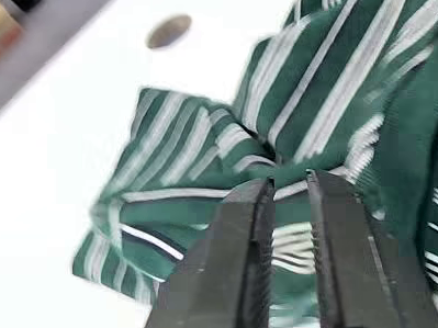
Compute the depth of the spot at pixel (x=45, y=77) in camera coordinates. Answer in cm. Tell me briefly.
=> Estimated at 41.1 cm.
Is the spot at pixel (x=310, y=127) at a shallower depth than the spot at pixel (x=193, y=271)?
=> no
What's the camera's distance to the spot at pixel (x=281, y=53)? Answer in cm. Tell me briefly.
=> Somewhere near 20.4 cm.
Would you say the spot at pixel (x=77, y=306) lies more than 30 cm from where the camera is?
=> no
